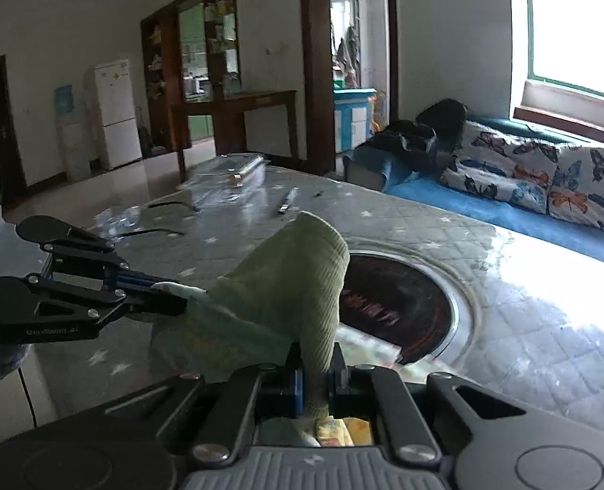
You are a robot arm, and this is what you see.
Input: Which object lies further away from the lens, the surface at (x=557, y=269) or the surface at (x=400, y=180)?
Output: The surface at (x=400, y=180).
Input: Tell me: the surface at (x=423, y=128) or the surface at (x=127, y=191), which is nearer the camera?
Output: The surface at (x=423, y=128).
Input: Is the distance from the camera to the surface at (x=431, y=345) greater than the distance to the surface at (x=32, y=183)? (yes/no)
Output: No.
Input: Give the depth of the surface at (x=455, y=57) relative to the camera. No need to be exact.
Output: 1.8 metres.
